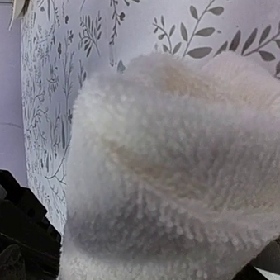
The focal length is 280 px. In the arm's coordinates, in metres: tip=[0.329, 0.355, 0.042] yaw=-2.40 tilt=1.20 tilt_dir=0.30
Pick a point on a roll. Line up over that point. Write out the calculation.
Roll: pixel (194, 182)
Where the gripper would land: (193, 236)
Error right in the image: about 0.043 m
Error up in the image: about 0.039 m
Image right, in the arm's axes = (cos(yaw), sin(yaw)) = (cos(-2.40), sin(-2.40)) = (-0.737, -0.675)
Image up, in the arm's axes = (-sin(yaw), cos(yaw)) = (0.675, -0.737)
Move = error right * image right + error up * image up = 0.043 * (-0.737, -0.675) + 0.039 * (0.675, -0.737) = (-0.005, -0.058) m
Goal = tip + move = (0.329, 0.355) + (-0.005, -0.058) = (0.324, 0.297) m
Length of the move = sqrt((-0.005)^2 + (-0.058)^2) = 0.058 m
Already lined up (within 0.02 m)? 0.058 >= 0.02, so no
